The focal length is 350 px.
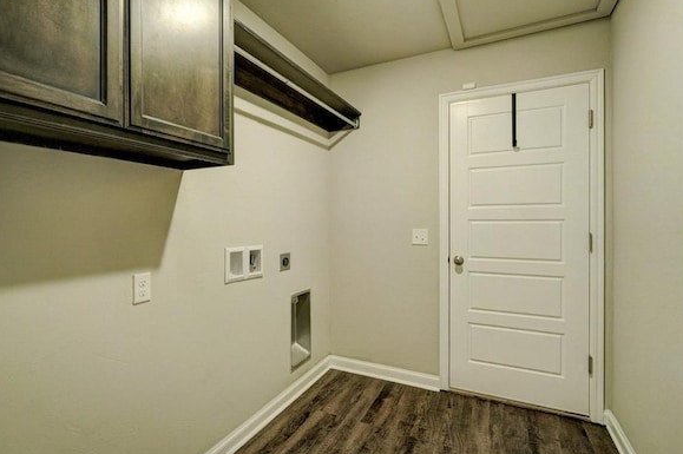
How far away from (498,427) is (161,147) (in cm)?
237

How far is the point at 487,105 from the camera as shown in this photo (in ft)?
8.17

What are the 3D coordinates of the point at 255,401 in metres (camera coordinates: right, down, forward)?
(-0.53, 1.06, 2.15)

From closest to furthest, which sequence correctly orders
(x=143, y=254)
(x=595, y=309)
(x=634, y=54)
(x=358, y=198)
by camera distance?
1. (x=143, y=254)
2. (x=634, y=54)
3. (x=595, y=309)
4. (x=358, y=198)

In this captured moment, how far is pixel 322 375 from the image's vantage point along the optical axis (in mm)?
2862

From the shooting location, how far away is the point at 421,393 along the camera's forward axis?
2.59 m

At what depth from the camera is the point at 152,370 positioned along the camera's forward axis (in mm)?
1541

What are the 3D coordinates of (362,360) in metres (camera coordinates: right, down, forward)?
(0.17, 1.10, 2.92)

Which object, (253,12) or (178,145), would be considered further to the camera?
(253,12)

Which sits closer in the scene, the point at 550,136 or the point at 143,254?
the point at 143,254

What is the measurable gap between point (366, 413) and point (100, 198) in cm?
198

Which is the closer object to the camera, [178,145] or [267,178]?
[178,145]

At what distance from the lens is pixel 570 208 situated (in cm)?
228

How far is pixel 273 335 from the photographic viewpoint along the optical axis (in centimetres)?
231

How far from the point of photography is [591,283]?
2.24 meters

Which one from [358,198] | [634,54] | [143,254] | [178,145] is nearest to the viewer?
[178,145]

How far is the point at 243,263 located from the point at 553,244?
199cm

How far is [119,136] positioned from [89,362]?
0.87m

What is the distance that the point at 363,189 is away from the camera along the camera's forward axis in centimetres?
290

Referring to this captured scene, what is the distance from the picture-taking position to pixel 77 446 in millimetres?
1273

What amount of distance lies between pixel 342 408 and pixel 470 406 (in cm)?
87

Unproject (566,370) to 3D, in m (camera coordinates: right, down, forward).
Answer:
(1.46, 0.93, 2.31)

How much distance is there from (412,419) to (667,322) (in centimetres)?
144
